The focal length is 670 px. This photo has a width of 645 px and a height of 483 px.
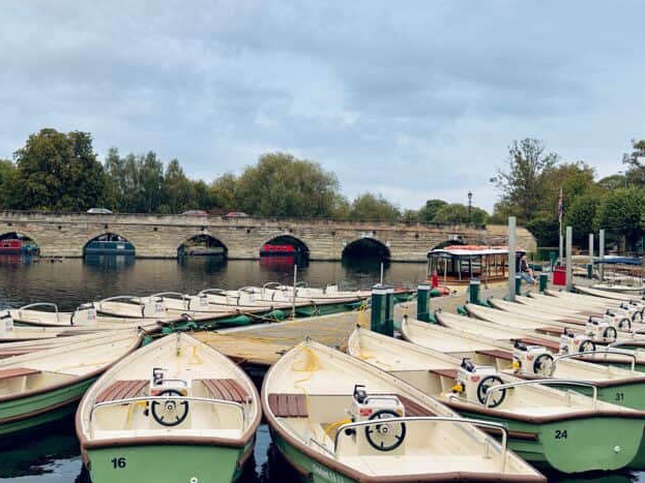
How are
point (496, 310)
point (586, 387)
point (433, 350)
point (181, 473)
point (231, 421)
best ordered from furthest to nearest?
1. point (496, 310)
2. point (433, 350)
3. point (586, 387)
4. point (231, 421)
5. point (181, 473)

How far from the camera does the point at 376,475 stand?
24.7ft

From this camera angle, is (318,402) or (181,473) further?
(318,402)

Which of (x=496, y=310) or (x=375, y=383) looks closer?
(x=375, y=383)

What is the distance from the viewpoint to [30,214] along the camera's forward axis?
209 feet

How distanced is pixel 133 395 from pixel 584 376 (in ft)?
28.1

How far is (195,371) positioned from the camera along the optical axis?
1307 centimetres

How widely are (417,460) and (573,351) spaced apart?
26.3ft

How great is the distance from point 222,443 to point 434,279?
72.9 feet

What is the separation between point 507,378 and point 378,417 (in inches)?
142

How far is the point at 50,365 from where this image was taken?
13652 mm

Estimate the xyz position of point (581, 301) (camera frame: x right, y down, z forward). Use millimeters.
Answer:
(10644, 2489, 29466)

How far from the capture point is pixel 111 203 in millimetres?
77040

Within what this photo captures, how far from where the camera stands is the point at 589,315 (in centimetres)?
2467

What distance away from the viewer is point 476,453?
8579 mm

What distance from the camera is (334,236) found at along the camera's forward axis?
7428 centimetres

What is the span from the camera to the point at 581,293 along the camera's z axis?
112ft

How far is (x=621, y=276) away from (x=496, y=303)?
2017 centimetres

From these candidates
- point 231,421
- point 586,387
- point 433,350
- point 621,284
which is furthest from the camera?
point 621,284

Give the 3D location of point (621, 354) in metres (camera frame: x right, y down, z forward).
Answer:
(6.39, 2.43, 15.42)

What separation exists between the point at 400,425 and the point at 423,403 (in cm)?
145

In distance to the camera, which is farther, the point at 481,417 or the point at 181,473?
the point at 481,417

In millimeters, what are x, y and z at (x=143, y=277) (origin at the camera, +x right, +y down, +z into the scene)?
(-13591, 2760, 49768)
